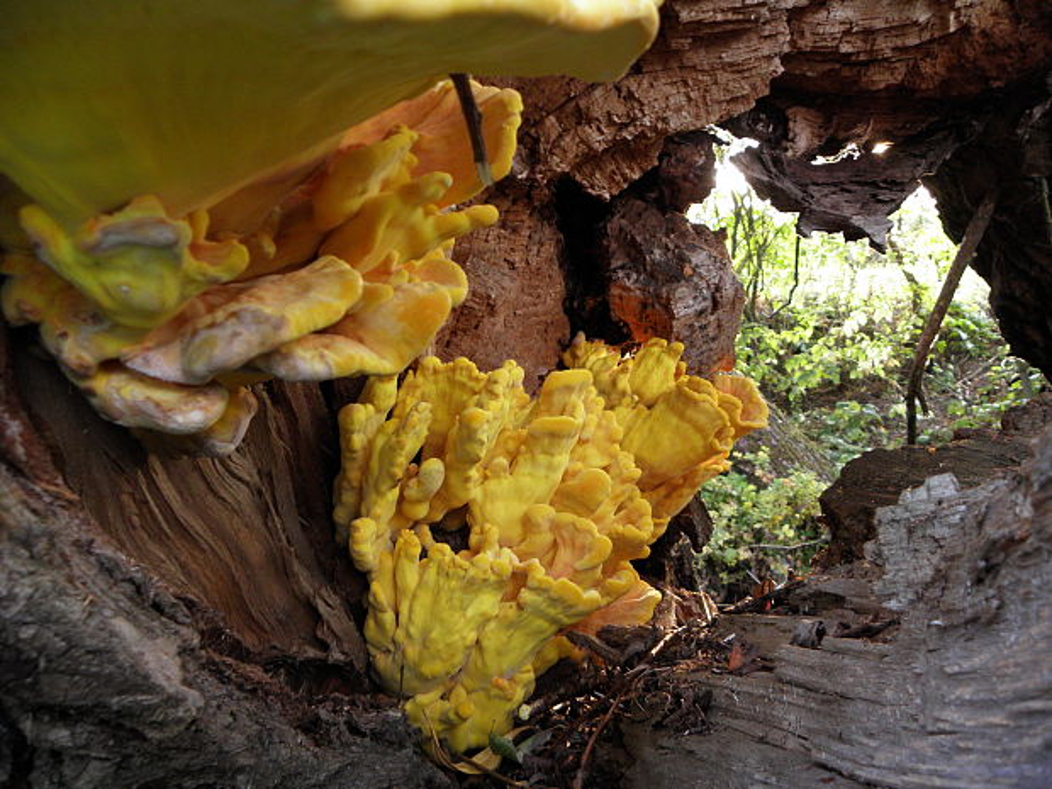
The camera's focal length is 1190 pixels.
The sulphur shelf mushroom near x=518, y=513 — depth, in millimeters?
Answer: 926 mm.
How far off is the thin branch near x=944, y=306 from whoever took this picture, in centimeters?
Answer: 131.3 cm.
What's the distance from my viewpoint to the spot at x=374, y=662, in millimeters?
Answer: 903 mm.
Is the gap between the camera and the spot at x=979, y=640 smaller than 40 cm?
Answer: No.
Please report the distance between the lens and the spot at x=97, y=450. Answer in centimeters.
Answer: 77.1 cm.
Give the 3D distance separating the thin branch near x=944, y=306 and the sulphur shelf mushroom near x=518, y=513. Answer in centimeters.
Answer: 63.5 cm.
